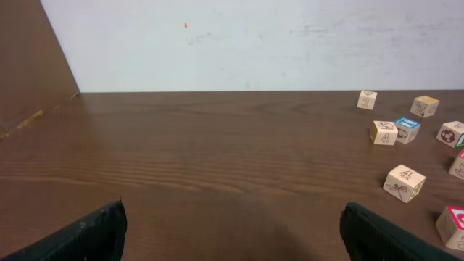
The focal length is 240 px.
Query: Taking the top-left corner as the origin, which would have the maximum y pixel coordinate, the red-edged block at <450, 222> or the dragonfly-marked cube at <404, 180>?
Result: the red-edged block
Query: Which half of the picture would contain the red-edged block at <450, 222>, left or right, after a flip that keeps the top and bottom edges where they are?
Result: left
